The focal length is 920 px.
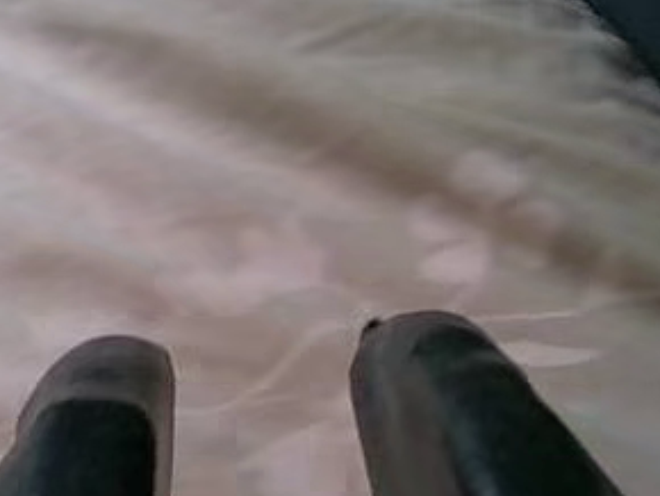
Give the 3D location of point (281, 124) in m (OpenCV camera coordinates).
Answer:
(-0.015, -0.037, 0.279)

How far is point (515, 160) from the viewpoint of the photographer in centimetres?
27.4

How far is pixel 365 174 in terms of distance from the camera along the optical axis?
0.268 meters

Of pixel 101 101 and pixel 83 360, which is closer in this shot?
pixel 83 360

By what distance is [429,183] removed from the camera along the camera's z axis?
0.268 meters

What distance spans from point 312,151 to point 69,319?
0.297 feet

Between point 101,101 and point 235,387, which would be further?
point 101,101

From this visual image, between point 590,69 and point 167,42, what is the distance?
14.0 cm

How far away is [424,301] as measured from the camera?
0.799ft

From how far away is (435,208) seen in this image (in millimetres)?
264

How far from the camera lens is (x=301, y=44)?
12.06 inches

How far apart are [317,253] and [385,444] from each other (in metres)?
0.158

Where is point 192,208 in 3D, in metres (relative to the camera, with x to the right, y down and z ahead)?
(-0.038, -0.011, 0.251)

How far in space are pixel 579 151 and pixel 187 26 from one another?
131mm

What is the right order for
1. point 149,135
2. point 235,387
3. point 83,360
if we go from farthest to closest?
point 149,135 → point 235,387 → point 83,360

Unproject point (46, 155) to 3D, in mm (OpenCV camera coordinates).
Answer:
(-82, -26, 261)

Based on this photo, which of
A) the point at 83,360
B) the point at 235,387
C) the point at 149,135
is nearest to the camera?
the point at 83,360

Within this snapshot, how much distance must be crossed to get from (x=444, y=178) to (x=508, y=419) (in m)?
0.200

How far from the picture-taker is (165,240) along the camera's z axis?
9.55 inches

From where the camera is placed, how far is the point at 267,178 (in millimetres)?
263

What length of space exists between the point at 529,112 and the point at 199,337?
0.425 feet

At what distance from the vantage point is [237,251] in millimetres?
242
